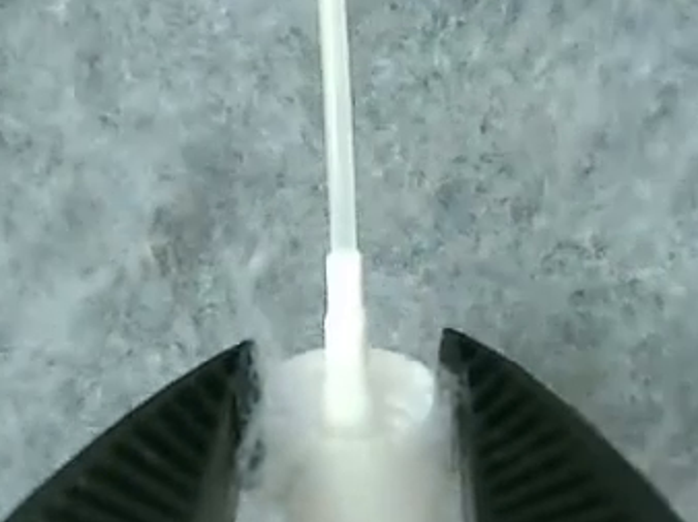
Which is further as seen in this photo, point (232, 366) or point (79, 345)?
point (79, 345)

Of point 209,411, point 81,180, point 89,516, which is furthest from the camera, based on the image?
point 81,180

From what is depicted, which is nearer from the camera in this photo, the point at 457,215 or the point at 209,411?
the point at 209,411

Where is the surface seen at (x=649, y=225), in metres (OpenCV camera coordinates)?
(0.045, -0.005, 0.139)

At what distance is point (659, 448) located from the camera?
15.6 centimetres

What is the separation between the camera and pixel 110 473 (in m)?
0.104

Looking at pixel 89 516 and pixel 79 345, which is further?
pixel 79 345

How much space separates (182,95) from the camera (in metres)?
0.132

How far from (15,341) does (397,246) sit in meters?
0.064

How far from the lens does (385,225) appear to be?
14.0cm

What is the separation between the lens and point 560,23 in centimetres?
12.6

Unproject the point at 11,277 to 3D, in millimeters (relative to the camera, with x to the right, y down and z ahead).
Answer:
(-53, 3, 146)

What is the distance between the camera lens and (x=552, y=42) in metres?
0.127

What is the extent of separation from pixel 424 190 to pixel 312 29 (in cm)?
2.9

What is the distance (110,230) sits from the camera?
142 mm

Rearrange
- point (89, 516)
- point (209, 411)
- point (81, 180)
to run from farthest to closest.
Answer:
1. point (81, 180)
2. point (209, 411)
3. point (89, 516)

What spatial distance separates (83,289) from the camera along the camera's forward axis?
0.481 ft

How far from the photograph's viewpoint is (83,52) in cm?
12.9

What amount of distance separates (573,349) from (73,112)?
3.32 inches

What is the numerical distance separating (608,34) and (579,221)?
0.028 m

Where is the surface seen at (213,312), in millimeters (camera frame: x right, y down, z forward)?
(-21, 8, 148)

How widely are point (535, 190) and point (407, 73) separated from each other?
0.026 metres
